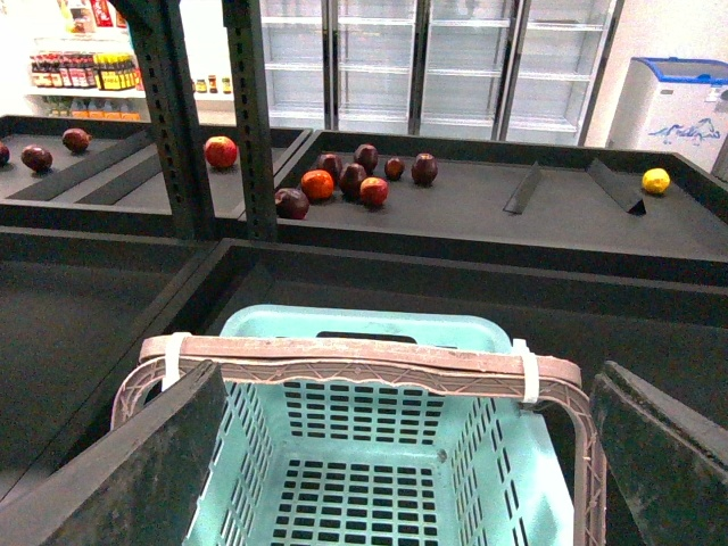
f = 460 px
Q: I need to know which of the brown handles @ [364, 370] and the surface at [393, 175] is farther from the camera.
[A] the surface at [393, 175]
[B] the brown handles @ [364, 370]
A: A
Q: Which one's further back, the surface at [238, 274] or the surface at [273, 340]?
[A] the surface at [238, 274]
[B] the surface at [273, 340]
A: A
Q: what depth is the surface at [337, 163] at
[A] 133.8 cm
[B] 63.0 cm
[C] 283.9 cm
[D] 29.7 cm
A: A
